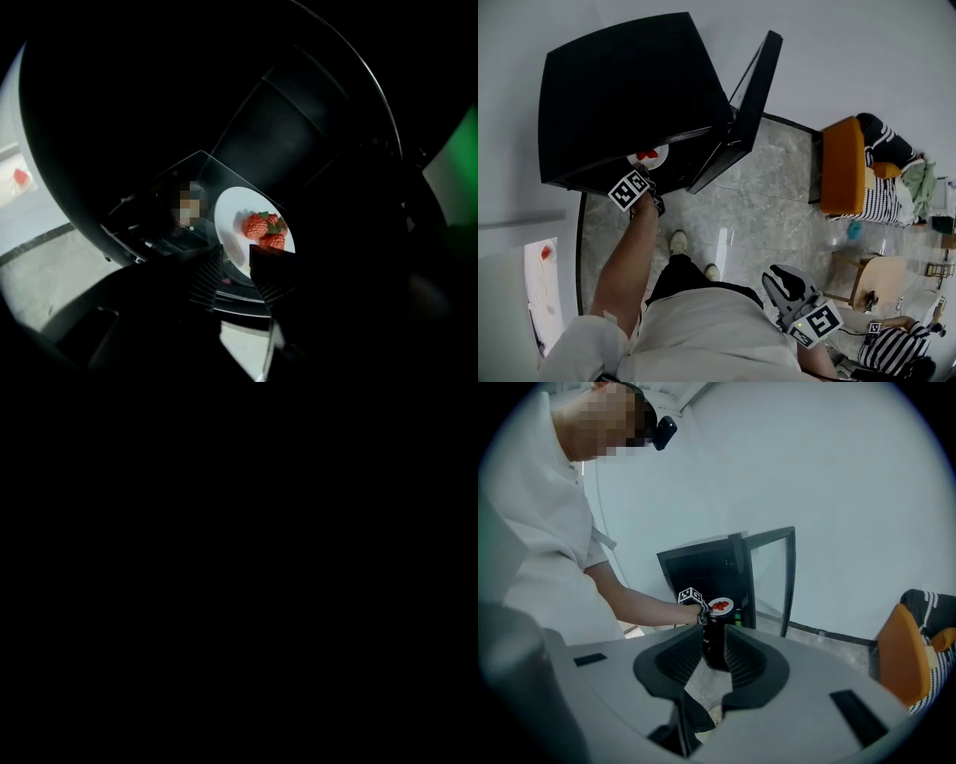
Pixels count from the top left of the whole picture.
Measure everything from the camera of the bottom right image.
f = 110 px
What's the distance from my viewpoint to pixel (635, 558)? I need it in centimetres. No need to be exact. Roughly 71cm from the viewpoint.
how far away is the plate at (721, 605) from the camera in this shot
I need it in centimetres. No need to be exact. That's 62cm.
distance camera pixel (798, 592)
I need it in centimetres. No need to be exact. Close to 85cm.
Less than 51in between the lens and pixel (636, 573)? yes
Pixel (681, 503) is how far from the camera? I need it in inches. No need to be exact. Somewhere near 35in.
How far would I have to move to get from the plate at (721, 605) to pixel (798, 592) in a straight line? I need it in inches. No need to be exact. About 28in apart.
